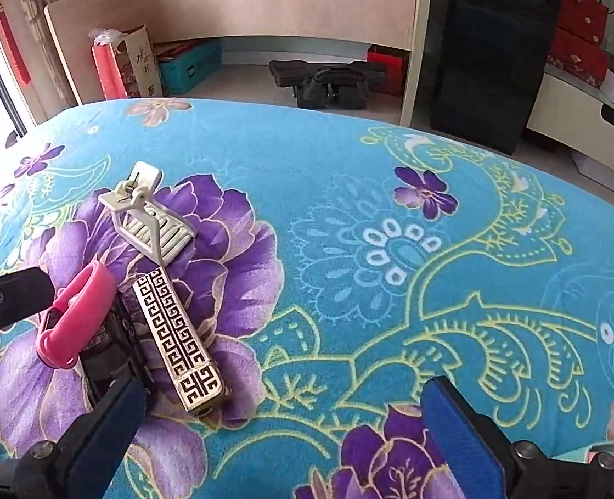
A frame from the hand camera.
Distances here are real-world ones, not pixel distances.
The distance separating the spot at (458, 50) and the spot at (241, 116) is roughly 937 mm.
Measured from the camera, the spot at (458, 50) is 848 mm away.
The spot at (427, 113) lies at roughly 1146 mm from the camera.
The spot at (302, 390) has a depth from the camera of 139 mm.
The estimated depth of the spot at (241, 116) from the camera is 282 mm.
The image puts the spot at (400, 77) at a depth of 1141 mm.
